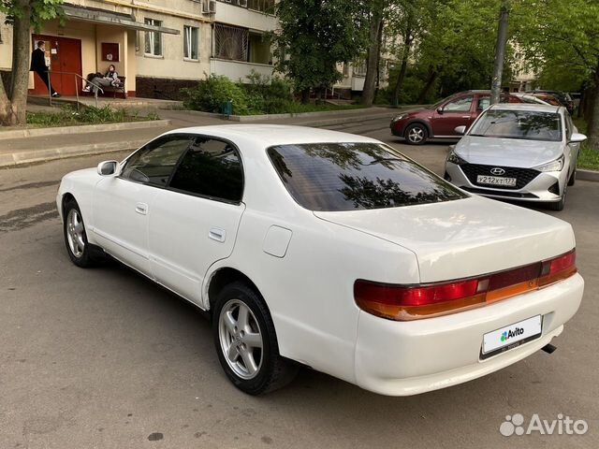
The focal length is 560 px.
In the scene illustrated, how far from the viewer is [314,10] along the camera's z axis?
76.6ft

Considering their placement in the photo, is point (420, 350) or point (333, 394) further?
point (333, 394)

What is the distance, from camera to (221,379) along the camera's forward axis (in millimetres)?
3449

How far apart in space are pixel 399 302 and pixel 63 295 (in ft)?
10.8

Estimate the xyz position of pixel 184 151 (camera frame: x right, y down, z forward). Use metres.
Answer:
(-0.84, -0.54, 4.07)

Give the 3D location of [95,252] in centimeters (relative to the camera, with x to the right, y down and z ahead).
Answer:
(-183, 25, 501)

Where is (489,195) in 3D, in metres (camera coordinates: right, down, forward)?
(2.81, -0.42, 8.24)

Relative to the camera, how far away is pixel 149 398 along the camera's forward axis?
3.20 meters

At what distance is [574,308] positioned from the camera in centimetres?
328

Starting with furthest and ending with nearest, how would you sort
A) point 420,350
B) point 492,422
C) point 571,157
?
1. point 571,157
2. point 492,422
3. point 420,350

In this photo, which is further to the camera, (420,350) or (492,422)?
(492,422)

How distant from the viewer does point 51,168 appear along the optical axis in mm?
10578

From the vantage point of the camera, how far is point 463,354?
8.66ft

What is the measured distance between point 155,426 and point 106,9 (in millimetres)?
22321

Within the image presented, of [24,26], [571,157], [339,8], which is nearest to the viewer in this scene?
[571,157]

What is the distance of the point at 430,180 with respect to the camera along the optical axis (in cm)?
393

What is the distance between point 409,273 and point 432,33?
33.5 metres

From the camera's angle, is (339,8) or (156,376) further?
(339,8)

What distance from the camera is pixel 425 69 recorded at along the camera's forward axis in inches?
1597

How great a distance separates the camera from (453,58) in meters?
36.1

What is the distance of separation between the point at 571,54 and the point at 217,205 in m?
14.4

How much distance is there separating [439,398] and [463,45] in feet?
96.9

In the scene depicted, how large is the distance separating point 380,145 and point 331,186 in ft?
3.35
